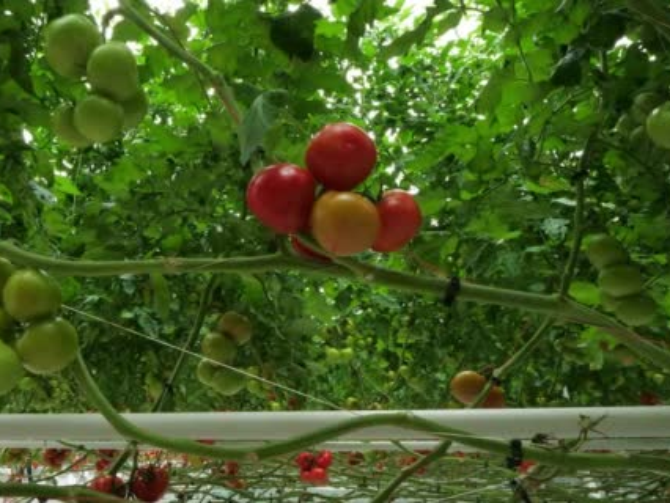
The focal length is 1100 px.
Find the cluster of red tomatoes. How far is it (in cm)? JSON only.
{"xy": [335, 198], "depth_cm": 107.8}
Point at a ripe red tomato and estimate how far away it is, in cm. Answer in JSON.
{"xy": [340, 156], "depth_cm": 110.2}
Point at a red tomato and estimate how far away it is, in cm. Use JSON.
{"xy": [282, 197], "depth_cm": 109.3}
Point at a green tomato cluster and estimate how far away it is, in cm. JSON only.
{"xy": [2, 326], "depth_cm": 115.0}
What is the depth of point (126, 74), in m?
1.171
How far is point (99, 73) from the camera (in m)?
1.164
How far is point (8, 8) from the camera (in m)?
1.437
